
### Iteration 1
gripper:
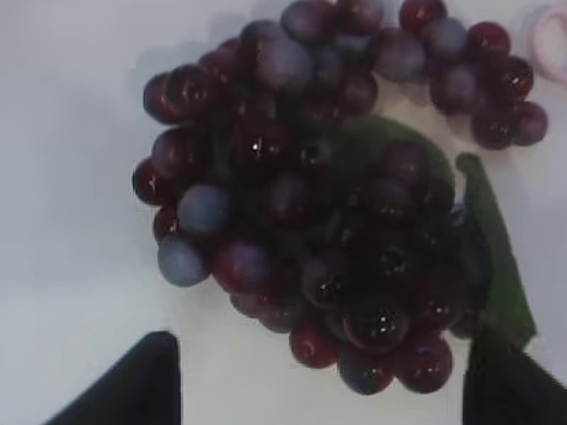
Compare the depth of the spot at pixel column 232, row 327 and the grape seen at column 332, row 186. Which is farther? the spot at pixel column 232, row 327

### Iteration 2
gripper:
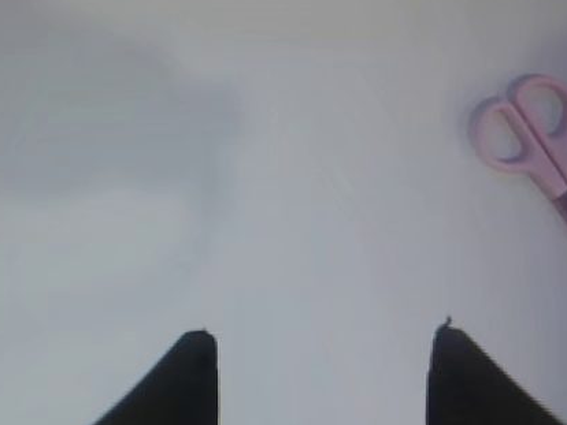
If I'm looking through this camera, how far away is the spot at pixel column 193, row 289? roughly 309 mm
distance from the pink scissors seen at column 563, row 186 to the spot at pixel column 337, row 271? roughly 112 mm
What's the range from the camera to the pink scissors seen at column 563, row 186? roughly 309 mm
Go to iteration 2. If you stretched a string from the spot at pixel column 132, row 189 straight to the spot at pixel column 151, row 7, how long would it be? roughly 84 mm
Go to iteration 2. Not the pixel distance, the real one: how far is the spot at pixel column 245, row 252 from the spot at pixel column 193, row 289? roughly 29 mm

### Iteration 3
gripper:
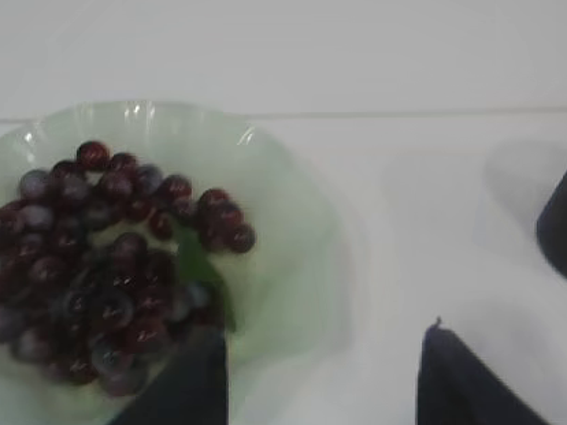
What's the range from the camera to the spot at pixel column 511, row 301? roughly 413 mm
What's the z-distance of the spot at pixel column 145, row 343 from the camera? roughly 305 mm

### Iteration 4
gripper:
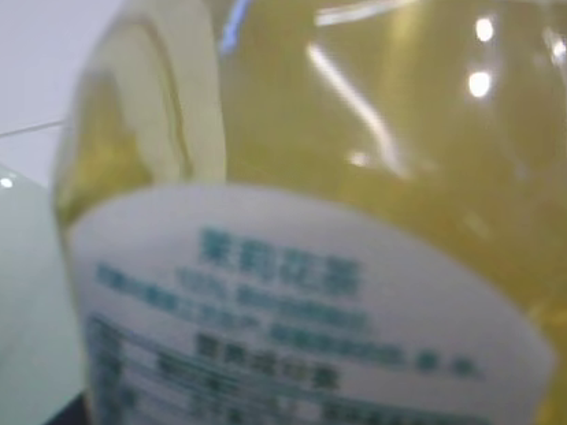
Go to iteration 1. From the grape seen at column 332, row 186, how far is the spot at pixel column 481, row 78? roughly 77 mm
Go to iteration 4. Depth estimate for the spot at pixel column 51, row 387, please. roughly 158 mm
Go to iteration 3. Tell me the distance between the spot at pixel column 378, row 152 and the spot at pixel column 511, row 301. roughly 143 mm
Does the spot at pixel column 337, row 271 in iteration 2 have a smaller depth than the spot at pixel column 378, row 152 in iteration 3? yep
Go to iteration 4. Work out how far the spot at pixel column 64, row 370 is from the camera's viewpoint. roughly 158 mm
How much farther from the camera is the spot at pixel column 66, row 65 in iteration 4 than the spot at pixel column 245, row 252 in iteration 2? 56 mm
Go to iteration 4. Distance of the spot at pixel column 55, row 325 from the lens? roughly 165 mm
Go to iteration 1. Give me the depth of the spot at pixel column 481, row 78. roughly 250 mm
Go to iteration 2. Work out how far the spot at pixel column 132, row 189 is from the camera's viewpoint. roughly 309 mm
